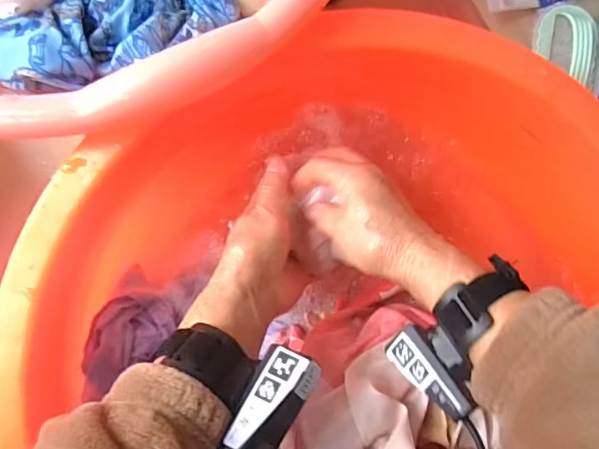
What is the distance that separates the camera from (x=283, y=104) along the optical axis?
444 millimetres

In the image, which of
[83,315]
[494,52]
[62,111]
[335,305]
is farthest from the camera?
[335,305]

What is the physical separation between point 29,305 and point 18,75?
0.518 feet

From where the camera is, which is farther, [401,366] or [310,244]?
[310,244]

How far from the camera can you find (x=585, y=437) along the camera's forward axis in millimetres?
219

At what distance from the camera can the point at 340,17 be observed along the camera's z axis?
1.179 feet

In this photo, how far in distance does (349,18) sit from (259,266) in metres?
0.19

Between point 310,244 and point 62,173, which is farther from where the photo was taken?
point 310,244

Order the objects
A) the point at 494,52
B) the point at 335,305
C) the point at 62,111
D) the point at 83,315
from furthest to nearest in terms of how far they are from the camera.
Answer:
the point at 335,305 → the point at 83,315 → the point at 494,52 → the point at 62,111

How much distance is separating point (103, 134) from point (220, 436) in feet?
0.69

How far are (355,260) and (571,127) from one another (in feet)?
0.66

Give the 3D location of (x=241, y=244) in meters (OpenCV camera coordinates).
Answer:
(-0.039, 0.014, 0.382)

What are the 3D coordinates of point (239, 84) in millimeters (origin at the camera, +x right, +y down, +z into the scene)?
(-41, -100, 370)

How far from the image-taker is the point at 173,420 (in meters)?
0.30

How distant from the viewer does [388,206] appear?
35.7 centimetres

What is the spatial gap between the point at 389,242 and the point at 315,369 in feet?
0.31

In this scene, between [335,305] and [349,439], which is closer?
[349,439]

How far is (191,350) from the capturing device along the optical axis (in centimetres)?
33.0

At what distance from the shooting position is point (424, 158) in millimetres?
489

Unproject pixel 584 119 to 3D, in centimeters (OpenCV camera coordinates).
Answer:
(22.0, -8.1, 35.9)

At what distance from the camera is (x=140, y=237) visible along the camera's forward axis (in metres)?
0.47

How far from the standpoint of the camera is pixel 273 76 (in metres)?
0.39

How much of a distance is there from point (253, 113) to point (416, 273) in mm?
202
